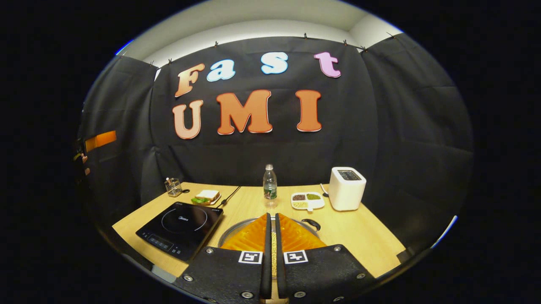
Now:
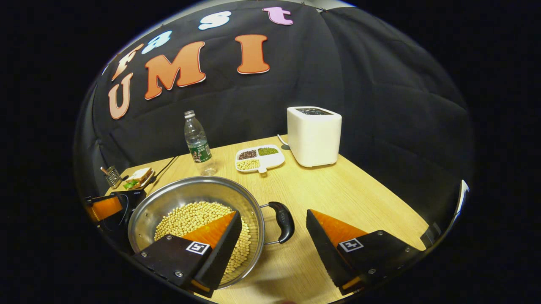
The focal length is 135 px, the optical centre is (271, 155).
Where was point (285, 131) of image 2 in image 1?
[326, 182]
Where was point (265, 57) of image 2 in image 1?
[318, 115]
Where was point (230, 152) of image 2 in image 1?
[286, 192]
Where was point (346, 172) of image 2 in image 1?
[363, 215]
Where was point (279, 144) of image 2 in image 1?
[321, 192]
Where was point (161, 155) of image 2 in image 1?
[223, 180]
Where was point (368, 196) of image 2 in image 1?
[371, 231]
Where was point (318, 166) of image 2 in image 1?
[345, 211]
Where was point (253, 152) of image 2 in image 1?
[303, 196]
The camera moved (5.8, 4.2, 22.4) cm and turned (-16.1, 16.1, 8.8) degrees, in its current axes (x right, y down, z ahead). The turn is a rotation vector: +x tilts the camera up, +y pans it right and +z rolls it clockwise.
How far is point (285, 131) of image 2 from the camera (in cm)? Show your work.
Same point in image 1: (326, 182)
Lens distortion: too large to triangulate
Depth by eye: about 77.7 cm
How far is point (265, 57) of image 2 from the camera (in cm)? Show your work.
Same point in image 1: (318, 115)
Lens distortion: too large to triangulate
Depth by eye: about 54.8 cm
